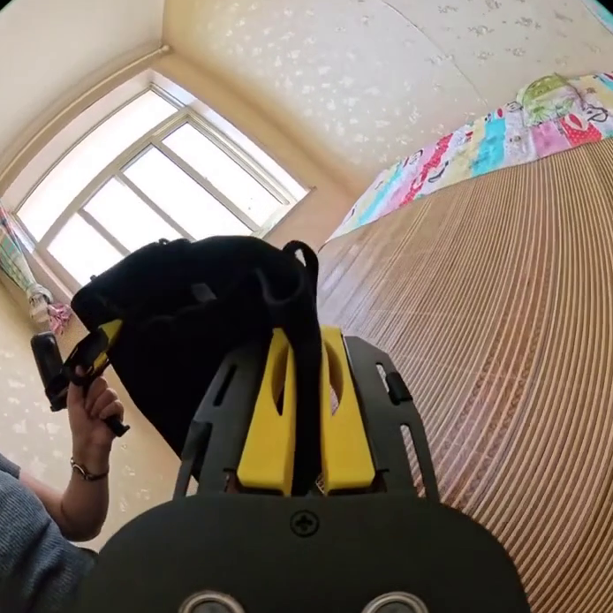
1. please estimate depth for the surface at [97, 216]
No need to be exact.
~144 centimetres.
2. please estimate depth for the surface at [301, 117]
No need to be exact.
~159 centimetres.
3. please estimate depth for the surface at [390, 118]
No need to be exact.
~121 centimetres.
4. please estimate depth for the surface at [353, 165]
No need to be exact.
~170 centimetres.
